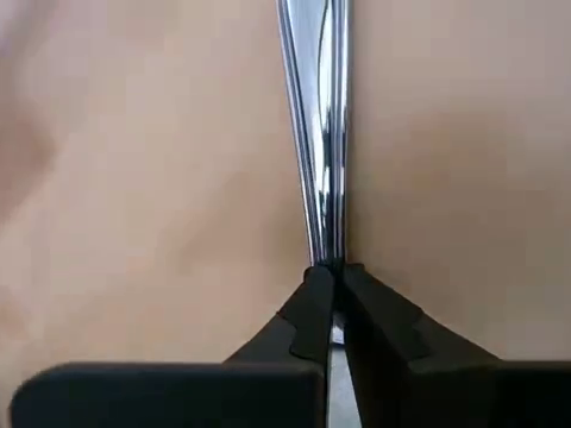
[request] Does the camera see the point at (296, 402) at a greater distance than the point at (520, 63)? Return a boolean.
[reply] false
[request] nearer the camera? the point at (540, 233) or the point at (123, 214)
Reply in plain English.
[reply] The nearer one is the point at (540, 233).
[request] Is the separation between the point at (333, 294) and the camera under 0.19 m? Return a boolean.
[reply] true
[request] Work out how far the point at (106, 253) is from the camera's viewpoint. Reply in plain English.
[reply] That's 0.138 m.
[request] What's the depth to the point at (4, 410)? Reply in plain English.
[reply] I'd estimate 0.175 m.
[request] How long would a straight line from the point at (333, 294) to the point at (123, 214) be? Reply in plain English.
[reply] Just about 0.083 m.
